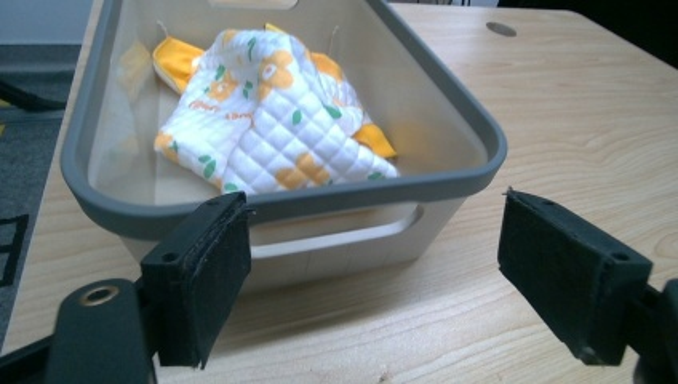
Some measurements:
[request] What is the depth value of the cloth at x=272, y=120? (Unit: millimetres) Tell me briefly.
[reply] The cloth at x=272, y=120 is at a depth of 175 mm.
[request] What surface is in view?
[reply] A light wood-grain tabletop
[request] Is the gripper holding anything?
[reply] No, its jaws are open with nothing between them.
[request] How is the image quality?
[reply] The image is a little soft and grainy, but the main objects are clear.
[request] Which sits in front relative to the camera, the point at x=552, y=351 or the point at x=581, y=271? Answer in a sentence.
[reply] From the camera's viewpoint, the closer of the point at x=552, y=351 and the point at x=581, y=271 is the point at x=581, y=271.
